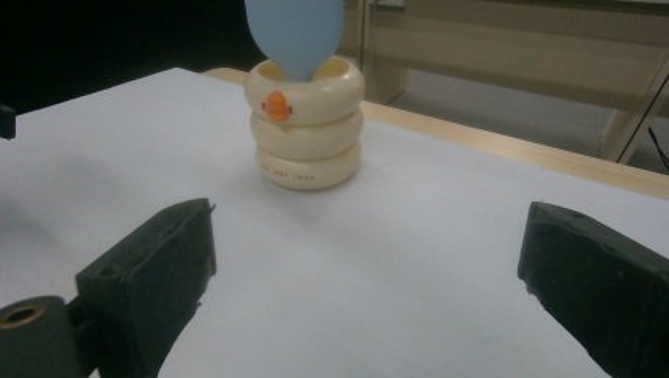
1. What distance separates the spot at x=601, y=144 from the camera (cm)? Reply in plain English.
The spot at x=601, y=144 sits about 171.7cm away.
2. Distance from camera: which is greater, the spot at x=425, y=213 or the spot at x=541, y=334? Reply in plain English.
the spot at x=425, y=213
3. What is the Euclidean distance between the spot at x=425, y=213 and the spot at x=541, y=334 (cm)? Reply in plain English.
They're about 12.5cm apart.
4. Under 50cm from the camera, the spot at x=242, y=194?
yep
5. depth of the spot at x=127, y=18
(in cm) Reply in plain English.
Somewhere near 114.5cm.
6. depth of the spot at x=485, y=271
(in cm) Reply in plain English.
That's 24.8cm.
